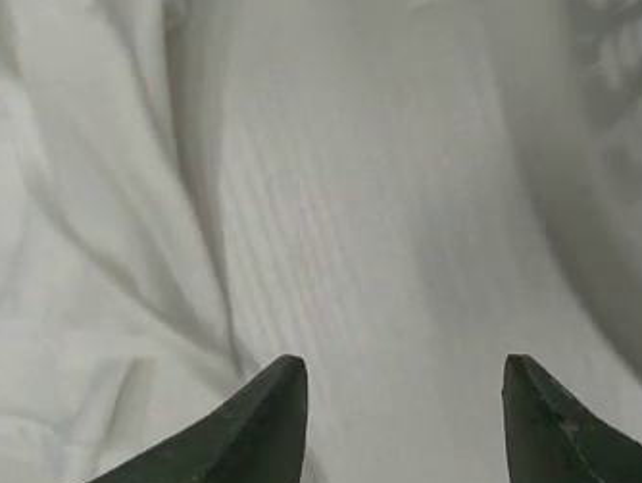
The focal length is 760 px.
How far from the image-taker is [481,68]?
0.17 metres

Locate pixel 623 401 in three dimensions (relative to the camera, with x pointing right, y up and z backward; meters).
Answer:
(0.076, -0.040, -0.179)

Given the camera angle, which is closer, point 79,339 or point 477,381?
point 477,381

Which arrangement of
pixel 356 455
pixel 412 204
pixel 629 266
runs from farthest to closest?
pixel 356 455, pixel 412 204, pixel 629 266

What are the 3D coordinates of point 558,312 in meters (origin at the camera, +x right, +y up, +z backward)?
(0.059, -0.018, -0.181)

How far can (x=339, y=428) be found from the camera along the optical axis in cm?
21.8

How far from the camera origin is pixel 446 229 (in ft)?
0.62

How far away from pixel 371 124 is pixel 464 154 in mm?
25

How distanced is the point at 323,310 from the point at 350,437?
39 mm

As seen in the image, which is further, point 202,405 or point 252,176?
point 202,405

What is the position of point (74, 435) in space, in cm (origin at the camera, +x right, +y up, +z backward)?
(-8.1, -6.5, -26.1)

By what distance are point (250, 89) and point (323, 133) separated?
0.076ft

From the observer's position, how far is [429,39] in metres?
0.18

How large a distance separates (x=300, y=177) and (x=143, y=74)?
47 millimetres

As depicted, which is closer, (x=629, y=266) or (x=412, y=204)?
(x=629, y=266)

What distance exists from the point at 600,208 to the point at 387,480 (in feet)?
0.33

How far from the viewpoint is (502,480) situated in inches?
7.85

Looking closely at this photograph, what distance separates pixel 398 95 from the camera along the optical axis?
18.5cm

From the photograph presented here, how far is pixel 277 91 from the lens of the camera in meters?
0.20

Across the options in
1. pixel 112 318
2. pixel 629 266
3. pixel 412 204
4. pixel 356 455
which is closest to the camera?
pixel 629 266

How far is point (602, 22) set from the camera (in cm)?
16.1

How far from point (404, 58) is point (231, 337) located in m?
0.10

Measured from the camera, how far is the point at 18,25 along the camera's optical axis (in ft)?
0.67
